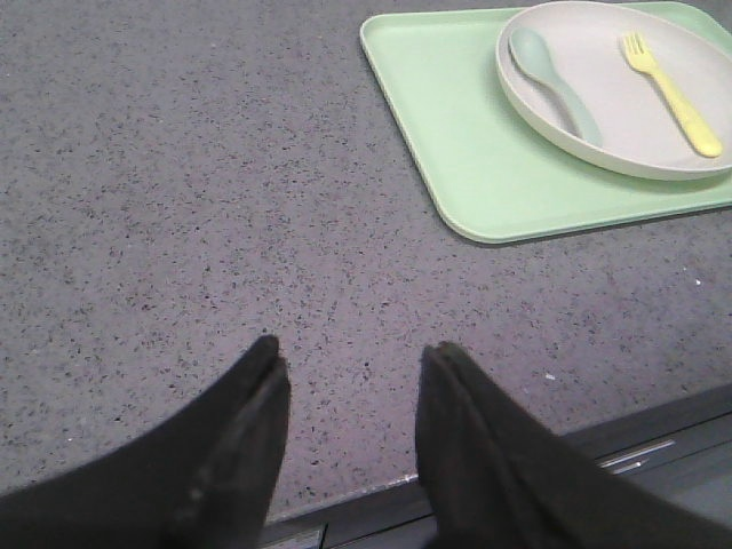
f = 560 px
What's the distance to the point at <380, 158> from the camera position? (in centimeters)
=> 41.2 cm
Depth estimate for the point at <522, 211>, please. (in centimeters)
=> 39.0 cm
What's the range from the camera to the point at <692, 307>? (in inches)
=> 14.1 in
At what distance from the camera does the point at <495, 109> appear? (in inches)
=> 18.1 in
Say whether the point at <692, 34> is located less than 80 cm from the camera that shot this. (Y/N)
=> Y
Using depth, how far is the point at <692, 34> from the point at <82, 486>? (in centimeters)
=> 59.6 cm
